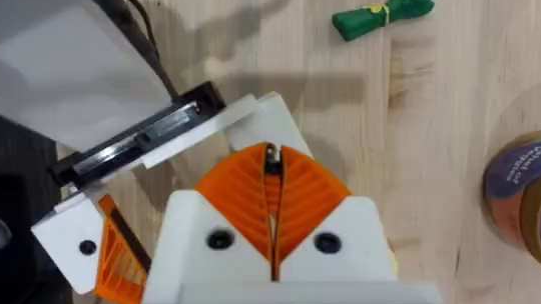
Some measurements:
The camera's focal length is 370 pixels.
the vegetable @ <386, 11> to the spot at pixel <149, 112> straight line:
27 cm
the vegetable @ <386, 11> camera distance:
36 cm
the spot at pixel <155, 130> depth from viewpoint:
20 cm
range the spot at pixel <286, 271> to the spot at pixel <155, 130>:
12 cm
